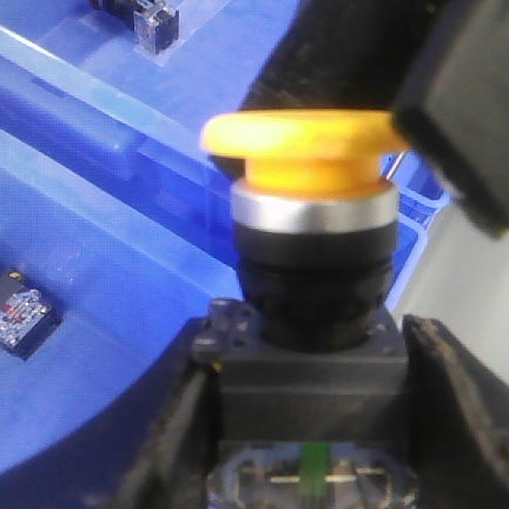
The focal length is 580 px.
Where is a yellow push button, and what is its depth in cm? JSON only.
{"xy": [308, 153], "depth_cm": 8.2}
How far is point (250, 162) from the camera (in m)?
0.094
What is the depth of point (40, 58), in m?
0.281
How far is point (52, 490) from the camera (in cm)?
6.1
